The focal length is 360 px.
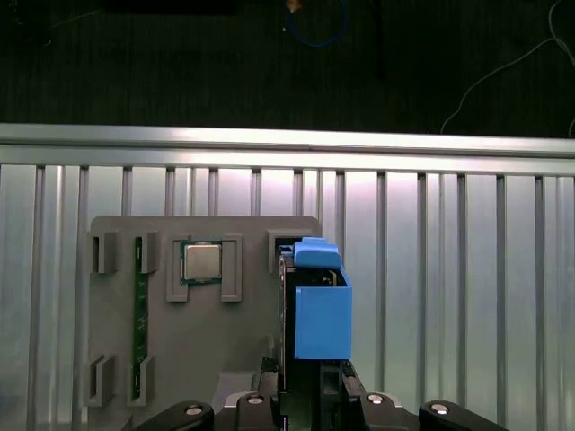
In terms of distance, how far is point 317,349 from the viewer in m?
0.120

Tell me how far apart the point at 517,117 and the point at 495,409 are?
1.166m

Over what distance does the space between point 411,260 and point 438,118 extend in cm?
99.1

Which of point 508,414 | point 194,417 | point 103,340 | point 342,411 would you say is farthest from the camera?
point 508,414

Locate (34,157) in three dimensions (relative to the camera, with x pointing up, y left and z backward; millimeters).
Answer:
(57, 231, -321)

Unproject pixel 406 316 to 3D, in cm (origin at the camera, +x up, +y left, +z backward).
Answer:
(-9.1, -11.2, -33.3)

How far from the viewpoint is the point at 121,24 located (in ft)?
3.659

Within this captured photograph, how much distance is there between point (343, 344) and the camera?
120 millimetres

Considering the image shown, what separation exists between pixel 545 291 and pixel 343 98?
92.9 centimetres

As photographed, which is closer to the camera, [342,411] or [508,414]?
[342,411]

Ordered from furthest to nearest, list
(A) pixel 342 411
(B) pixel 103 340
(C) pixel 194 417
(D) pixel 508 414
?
(D) pixel 508 414 > (B) pixel 103 340 > (A) pixel 342 411 > (C) pixel 194 417

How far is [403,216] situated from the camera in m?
0.337

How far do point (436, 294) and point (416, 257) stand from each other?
0.133 feet

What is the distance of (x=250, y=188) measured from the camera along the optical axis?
33.0 cm

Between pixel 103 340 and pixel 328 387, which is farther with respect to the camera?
pixel 103 340

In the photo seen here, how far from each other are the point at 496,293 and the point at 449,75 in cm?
106.2

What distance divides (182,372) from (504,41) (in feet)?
4.686

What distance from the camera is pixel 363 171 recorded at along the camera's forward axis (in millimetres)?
337

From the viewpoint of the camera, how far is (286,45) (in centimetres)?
113.6

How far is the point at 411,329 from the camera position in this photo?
1.093 feet

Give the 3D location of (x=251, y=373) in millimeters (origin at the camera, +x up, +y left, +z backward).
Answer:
(-137, 33, -317)

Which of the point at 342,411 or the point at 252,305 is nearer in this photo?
the point at 342,411

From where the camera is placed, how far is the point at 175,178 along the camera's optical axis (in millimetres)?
327
